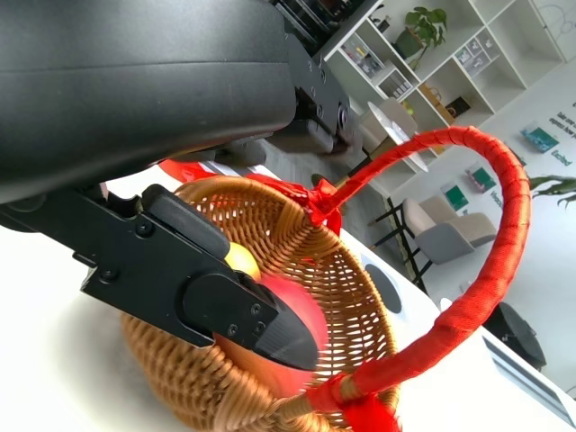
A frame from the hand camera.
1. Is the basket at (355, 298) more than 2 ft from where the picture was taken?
No
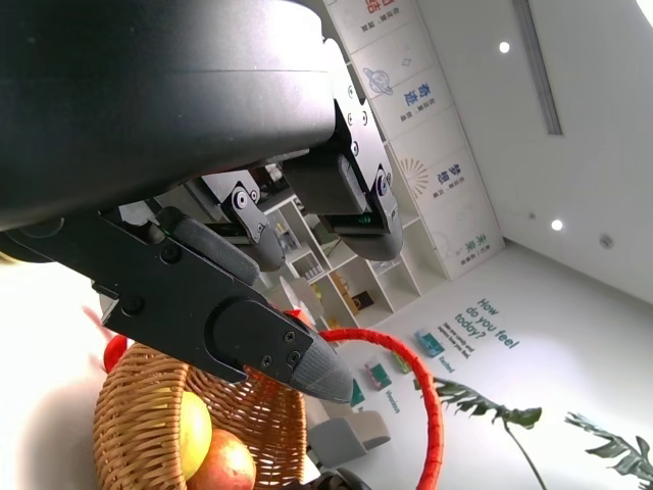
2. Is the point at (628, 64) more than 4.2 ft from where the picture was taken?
Yes
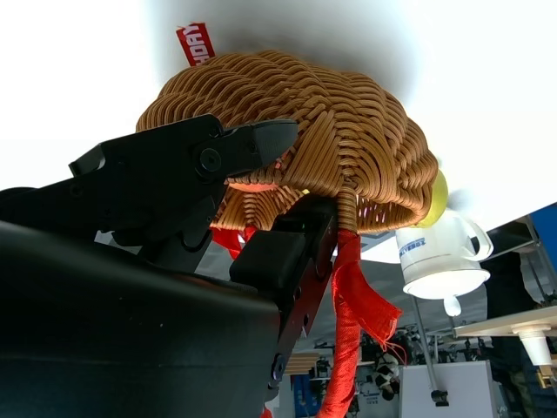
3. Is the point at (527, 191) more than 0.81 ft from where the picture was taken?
Yes
